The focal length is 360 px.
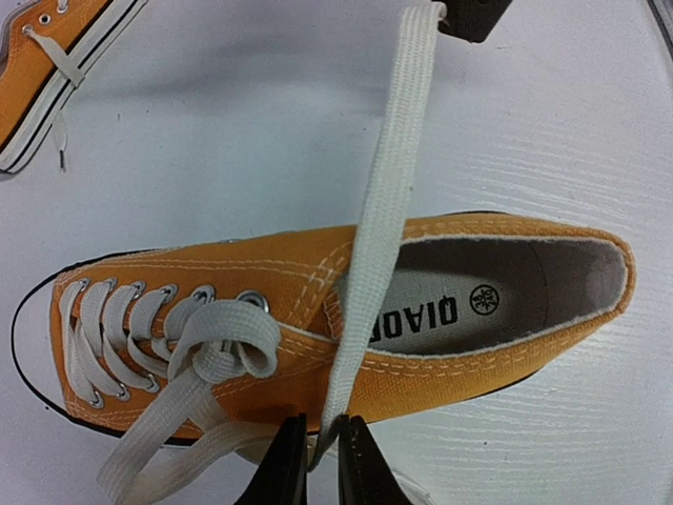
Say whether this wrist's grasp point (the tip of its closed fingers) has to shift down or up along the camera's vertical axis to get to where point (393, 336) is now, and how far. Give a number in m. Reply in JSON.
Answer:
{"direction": "up", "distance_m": 0.019}

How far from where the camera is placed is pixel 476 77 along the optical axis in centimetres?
16.6

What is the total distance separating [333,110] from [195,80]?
91mm

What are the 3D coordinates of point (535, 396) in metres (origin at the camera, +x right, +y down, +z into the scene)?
(0.090, 0.065, 0.128)

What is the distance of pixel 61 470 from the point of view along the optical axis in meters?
0.148

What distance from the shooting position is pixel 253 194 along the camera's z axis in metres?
0.167

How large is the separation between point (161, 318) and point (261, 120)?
118mm

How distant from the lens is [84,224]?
0.590ft

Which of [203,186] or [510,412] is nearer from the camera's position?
[510,412]

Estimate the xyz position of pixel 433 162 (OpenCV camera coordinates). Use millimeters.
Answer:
(49, -39, 158)

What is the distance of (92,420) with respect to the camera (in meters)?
0.118

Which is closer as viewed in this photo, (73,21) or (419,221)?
(419,221)

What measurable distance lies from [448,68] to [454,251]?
0.108 meters

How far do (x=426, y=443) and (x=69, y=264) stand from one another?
0.212 metres

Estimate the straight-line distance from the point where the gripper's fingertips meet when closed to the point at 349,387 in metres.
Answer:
0.019

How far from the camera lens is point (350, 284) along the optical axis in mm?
83

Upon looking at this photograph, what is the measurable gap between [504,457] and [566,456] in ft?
0.107

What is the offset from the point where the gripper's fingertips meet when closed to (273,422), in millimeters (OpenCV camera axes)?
(-16, -1, 1)

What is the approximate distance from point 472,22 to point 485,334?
0.113 meters

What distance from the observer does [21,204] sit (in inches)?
7.70

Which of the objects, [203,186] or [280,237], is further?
[203,186]

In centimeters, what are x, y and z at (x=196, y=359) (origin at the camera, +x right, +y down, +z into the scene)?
(-3.2, 2.8, 8.1)

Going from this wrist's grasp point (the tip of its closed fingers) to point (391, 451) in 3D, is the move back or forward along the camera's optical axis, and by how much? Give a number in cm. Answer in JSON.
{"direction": "forward", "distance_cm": 3.8}

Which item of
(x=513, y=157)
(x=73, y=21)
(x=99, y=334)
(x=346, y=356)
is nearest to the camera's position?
(x=346, y=356)

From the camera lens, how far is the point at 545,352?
0.266 ft

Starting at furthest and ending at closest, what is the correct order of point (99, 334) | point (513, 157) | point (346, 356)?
point (513, 157), point (99, 334), point (346, 356)

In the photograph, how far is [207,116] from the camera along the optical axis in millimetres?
182
